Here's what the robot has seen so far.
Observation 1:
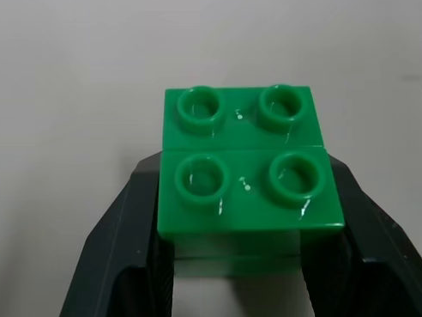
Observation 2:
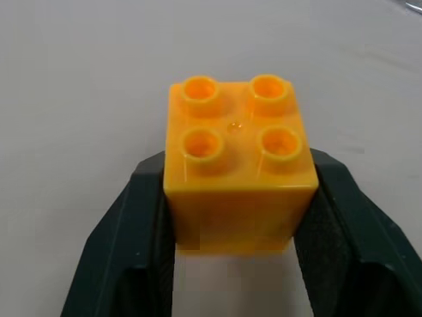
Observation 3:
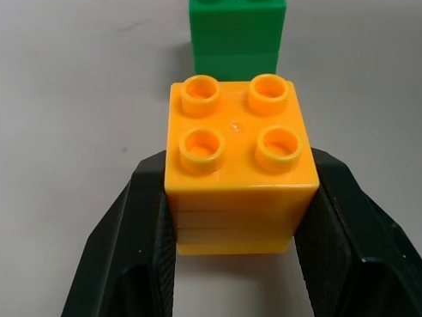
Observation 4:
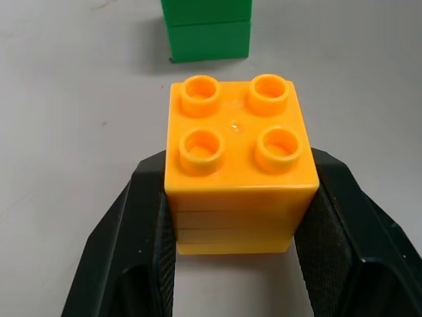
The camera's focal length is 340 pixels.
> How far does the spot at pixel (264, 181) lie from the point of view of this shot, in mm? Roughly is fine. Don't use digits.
Seventy-one millimetres.
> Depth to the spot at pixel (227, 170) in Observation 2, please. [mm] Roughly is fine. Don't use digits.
Seventy-two millimetres.
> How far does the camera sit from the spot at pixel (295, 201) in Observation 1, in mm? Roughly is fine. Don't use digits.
Sixty-three millimetres.
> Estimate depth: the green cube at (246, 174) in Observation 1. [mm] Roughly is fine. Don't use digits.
Sixty-nine millimetres.
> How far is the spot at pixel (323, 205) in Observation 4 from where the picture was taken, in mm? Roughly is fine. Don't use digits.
Seventy millimetres.
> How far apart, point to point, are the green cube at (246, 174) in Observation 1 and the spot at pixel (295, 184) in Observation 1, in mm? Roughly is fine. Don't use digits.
Ten millimetres.
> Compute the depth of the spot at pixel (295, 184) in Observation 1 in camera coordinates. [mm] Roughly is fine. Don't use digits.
Sixty-eight millimetres.
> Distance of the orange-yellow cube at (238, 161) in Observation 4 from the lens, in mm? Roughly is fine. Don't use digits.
Seventy-four millimetres.
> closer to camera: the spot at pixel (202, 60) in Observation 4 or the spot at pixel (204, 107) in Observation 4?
The spot at pixel (204, 107) in Observation 4.
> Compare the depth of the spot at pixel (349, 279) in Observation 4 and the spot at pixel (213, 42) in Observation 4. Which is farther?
The spot at pixel (213, 42) in Observation 4.
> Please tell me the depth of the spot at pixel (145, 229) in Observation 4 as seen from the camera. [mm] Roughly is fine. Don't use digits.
Sixty-four millimetres.
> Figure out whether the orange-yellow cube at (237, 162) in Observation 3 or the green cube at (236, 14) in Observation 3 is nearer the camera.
The orange-yellow cube.
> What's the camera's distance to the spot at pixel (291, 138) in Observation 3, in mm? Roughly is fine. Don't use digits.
Seventy-four millimetres.
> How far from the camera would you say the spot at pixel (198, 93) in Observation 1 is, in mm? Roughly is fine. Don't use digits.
Seventy-seven millimetres.
